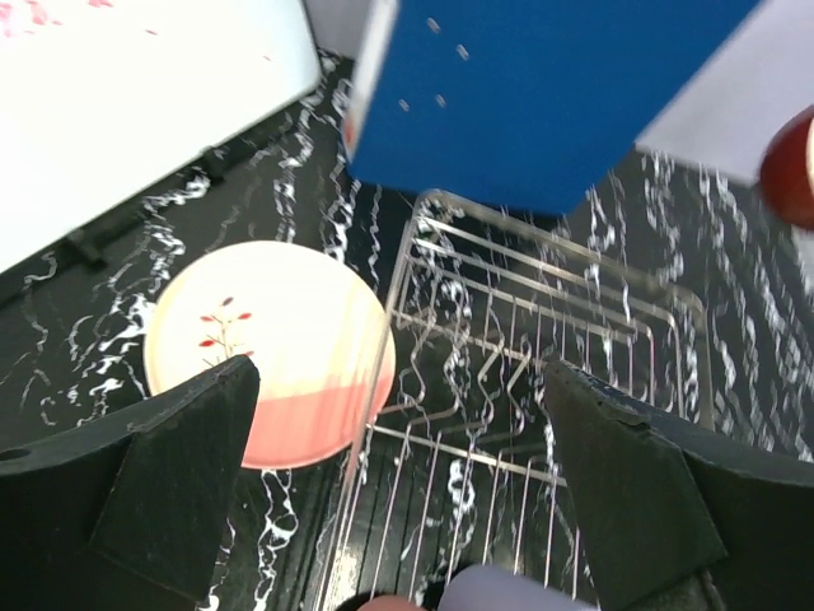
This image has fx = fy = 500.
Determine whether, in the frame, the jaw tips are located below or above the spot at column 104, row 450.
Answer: above
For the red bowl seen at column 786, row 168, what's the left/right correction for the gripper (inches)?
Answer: right: 10.9 in
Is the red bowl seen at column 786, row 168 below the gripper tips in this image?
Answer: no
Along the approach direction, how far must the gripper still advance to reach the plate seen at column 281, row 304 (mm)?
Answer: 213 mm
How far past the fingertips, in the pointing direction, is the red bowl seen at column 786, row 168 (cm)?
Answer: 23.1 cm
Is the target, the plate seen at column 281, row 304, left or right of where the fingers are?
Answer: left
